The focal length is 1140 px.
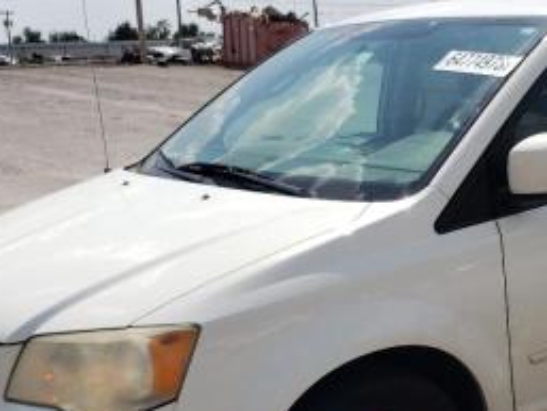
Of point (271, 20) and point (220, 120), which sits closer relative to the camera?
point (220, 120)

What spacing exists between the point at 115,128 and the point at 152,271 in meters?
15.1

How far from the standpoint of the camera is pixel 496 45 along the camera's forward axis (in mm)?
3886

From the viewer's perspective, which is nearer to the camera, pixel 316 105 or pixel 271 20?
pixel 316 105

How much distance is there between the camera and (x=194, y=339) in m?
3.00

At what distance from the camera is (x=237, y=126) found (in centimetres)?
441

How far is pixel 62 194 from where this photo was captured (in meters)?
4.41

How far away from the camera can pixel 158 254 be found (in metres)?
3.34

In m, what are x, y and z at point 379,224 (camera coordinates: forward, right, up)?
(3.33, 0.31, -0.06)

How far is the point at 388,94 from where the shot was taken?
4.03m

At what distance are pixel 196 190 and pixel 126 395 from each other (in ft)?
3.52

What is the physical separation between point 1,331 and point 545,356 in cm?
168

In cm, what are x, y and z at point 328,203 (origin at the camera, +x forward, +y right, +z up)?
(351, 17, 1)

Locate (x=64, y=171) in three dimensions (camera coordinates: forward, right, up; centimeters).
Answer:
(1343, -234, 37)

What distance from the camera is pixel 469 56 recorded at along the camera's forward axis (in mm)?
3920

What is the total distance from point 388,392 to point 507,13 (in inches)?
61.7

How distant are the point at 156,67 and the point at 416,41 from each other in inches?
1296

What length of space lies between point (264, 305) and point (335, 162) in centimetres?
83

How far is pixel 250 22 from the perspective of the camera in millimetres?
37865

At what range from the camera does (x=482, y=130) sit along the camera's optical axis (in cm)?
357
